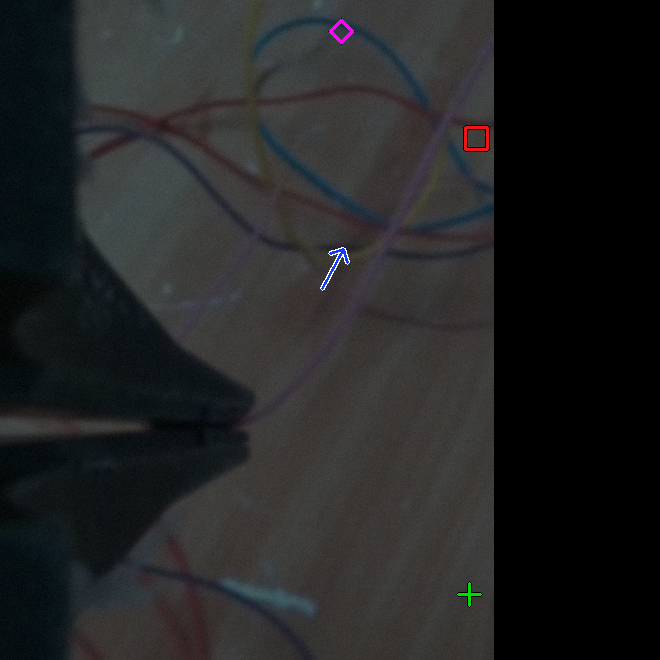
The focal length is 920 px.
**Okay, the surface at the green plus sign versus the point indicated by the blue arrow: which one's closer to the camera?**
surface at the green plus sign

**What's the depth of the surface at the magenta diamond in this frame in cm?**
35

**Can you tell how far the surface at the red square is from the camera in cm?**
33

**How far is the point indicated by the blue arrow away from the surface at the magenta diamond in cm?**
9

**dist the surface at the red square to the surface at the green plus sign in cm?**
17

